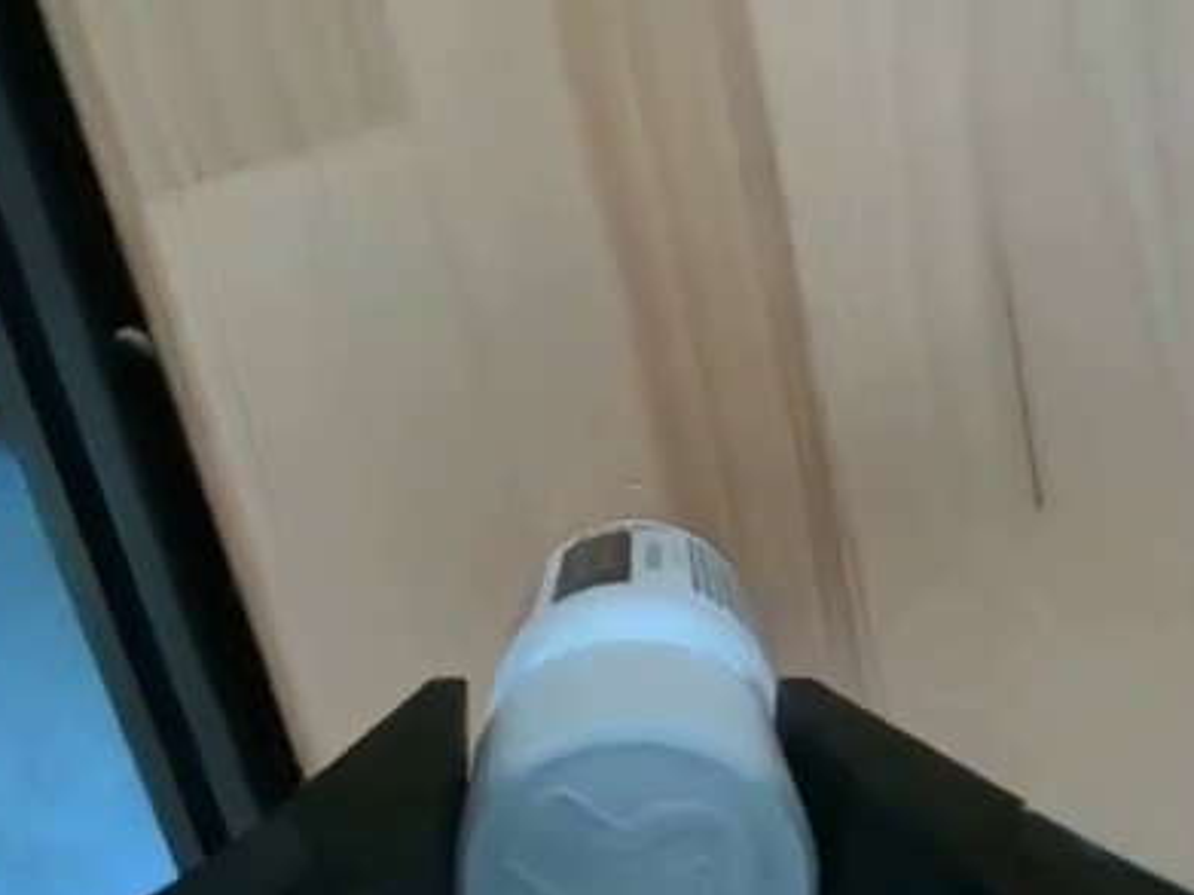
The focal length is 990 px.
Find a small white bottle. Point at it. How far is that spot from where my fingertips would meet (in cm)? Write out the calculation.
Where the fingertips would meet: pixel (625, 716), depth ≈ 10.9 cm
Small white bottle: pixel (636, 881), depth ≈ 8.0 cm
Ahead = object depth − fingertip depth = 8.0 − 10.9 = -2.9 cm
Right of the fingertips ≈ -0.2 cm
Down from the fingertips ≈ 0.9 cm
Straight-line distance = √(ahead² + right² + down²) = √((-2.9)² + (-0.2)² + 0.9²) = 3.0 cm
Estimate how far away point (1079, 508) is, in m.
0.13
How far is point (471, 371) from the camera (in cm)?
13.8
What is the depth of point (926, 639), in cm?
13.4
